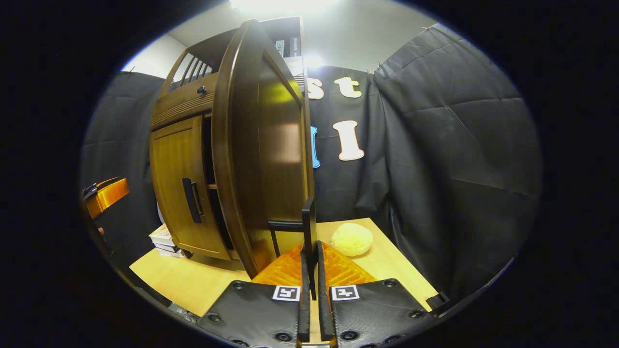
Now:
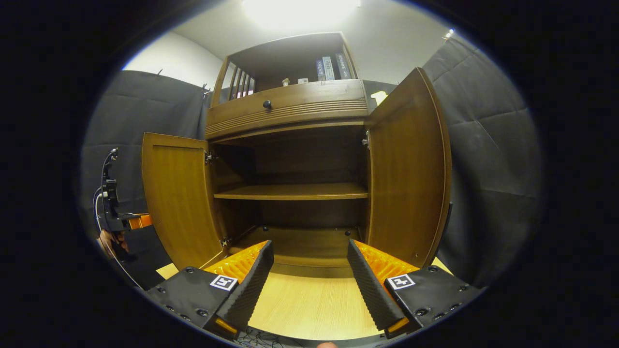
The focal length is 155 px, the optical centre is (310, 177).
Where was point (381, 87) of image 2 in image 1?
[348, 73]
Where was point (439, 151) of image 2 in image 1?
moved
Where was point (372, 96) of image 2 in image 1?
[336, 82]
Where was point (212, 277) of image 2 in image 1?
on the gripper
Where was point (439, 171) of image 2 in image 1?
moved
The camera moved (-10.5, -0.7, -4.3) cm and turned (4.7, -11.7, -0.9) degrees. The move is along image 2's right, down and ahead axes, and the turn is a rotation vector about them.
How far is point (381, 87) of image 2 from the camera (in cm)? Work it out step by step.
Match in image 1: (348, 73)
Lens distortion: too large to triangulate
Depth ≈ 116.2 cm
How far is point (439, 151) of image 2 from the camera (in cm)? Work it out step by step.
Match in image 1: it moved, so can't triangulate
Depth ≈ 11.4 cm
